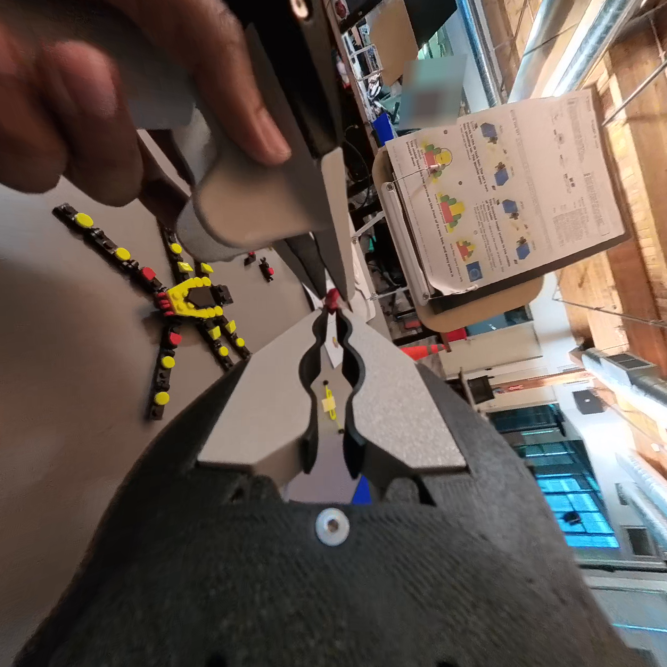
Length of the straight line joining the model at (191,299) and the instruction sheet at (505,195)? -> 21.1 in.
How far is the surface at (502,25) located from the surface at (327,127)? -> 275.9 in.
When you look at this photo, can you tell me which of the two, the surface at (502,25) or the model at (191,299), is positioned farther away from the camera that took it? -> The surface at (502,25).
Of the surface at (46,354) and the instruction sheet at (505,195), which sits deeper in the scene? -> The instruction sheet at (505,195).
